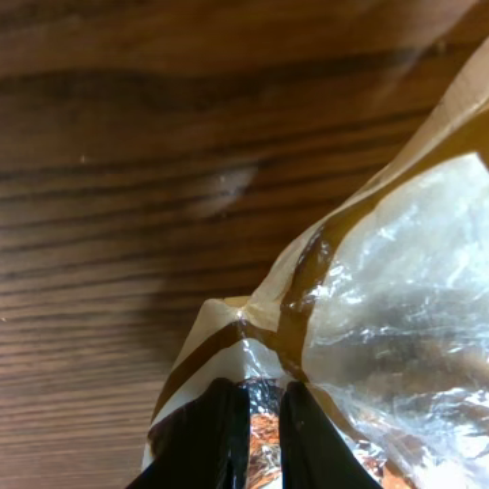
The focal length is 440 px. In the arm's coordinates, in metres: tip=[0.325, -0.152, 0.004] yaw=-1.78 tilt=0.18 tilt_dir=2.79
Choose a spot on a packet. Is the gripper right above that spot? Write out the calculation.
Packet: at (467, 313)
Spot straight below the gripper: (255, 401)
Error right in the image ≈ 0.041 m
Error up in the image ≈ 0.022 m
Image right, in the arm's axes = (cos(yaw), sin(yaw)) = (cos(-1.78), sin(-1.78)) = (-0.208, -0.978)
Image up, in the arm's axes = (-sin(yaw), cos(yaw)) = (0.978, -0.208)
Move = error right × image right + error up × image up = 0.041 × (-0.208, -0.978) + 0.022 × (0.978, -0.208) = (0.013, -0.045) m
New position = tip + move = (0.325, -0.152) + (0.013, -0.045) = (0.338, -0.197) m
Length of the move = √(0.013² + (-0.045)²) = 0.047 m
Lined up (within 0.02 m)? 0.047 ≥ 0.02, so no
